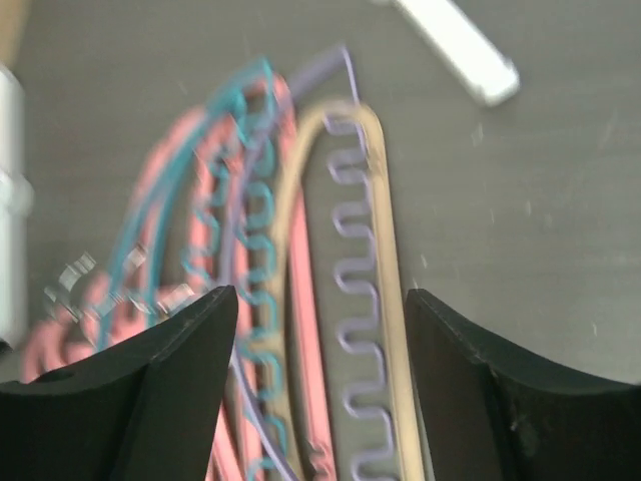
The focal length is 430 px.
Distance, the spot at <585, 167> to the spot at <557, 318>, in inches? Approximately 4.5 inches.
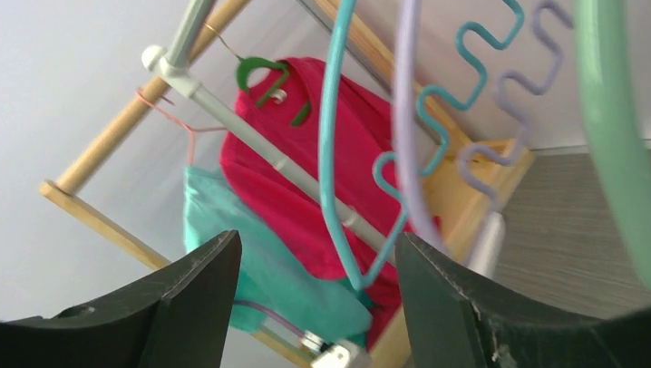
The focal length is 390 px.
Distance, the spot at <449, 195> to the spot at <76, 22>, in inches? Approximately 29.7 inches.
